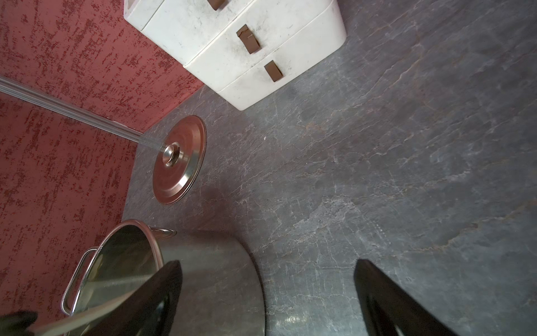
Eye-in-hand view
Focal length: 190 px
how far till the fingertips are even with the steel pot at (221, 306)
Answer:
Around 6.6 cm.
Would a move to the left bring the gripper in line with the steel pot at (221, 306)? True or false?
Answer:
True.
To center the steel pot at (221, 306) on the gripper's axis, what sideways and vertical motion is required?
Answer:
Left by 5.3 cm and down by 15.2 cm.
